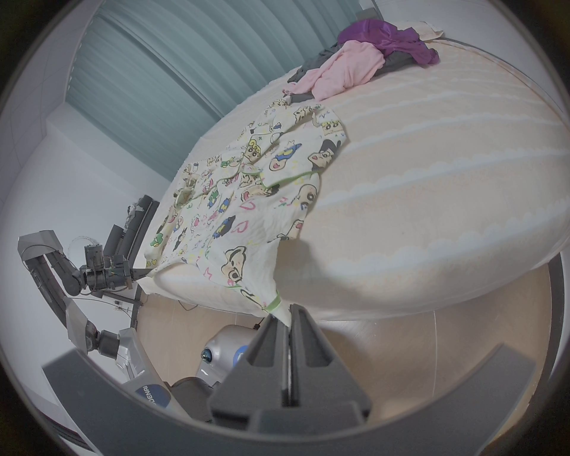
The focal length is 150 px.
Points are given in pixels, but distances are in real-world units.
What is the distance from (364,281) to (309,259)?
5.6cm

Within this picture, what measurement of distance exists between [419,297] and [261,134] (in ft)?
1.198

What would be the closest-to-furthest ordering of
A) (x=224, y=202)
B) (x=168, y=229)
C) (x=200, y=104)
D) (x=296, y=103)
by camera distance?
(x=224, y=202), (x=296, y=103), (x=168, y=229), (x=200, y=104)

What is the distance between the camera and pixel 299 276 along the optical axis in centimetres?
14.8

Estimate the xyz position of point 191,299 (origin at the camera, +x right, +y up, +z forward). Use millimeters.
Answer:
(-220, -169, 313)

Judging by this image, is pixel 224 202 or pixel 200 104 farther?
pixel 200 104

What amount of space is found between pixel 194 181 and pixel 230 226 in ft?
1.447

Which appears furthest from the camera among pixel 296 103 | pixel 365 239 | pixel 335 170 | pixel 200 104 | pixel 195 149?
pixel 200 104

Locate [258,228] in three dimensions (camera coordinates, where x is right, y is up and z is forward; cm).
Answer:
(-2.7, 0.0, 16.5)

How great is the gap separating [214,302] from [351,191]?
293mm

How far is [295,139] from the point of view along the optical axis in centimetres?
26.3

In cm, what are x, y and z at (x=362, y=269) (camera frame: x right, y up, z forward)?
(6.6, -3.5, 11.8)

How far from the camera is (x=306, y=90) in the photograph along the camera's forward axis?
317 millimetres

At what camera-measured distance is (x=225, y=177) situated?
33.6 cm

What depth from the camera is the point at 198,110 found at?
4.267 ft

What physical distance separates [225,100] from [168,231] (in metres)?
1.592

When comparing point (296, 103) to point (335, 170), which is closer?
point (335, 170)

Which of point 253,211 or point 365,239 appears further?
point 253,211

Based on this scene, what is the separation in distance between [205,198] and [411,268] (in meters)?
0.416

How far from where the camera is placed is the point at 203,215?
1.066ft

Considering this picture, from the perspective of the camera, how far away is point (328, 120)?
21.6 centimetres

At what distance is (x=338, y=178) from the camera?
6.73 inches

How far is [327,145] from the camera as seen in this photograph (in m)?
0.187
